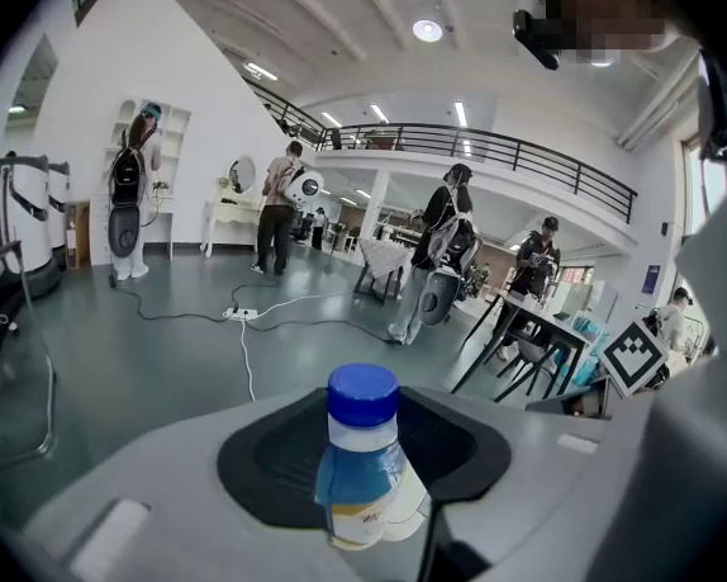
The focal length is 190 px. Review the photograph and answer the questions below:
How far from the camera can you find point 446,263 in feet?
4.721

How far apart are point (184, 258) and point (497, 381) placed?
147.29 inches

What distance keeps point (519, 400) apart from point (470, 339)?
1.071 metres

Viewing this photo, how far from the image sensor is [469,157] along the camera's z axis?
3350 millimetres

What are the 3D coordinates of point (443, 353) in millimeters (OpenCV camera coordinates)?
(768, 590, 1699)

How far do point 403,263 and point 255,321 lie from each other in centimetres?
158.7

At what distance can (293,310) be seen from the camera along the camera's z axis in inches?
64.72

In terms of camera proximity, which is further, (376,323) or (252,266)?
(252,266)

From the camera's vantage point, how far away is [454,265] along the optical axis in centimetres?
144.3

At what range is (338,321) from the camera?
171.2 centimetres

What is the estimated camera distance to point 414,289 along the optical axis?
1537 millimetres

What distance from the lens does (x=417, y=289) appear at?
5.007 ft

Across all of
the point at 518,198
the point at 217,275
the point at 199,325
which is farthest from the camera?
the point at 518,198

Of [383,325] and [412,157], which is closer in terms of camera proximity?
[383,325]

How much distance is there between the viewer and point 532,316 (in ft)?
2.920

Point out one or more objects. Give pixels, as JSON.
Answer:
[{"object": "bottle", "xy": [365, 463]}]

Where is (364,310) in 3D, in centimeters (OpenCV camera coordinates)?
(0.7, 21.3, 213.2)

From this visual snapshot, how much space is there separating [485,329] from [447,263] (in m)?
2.185
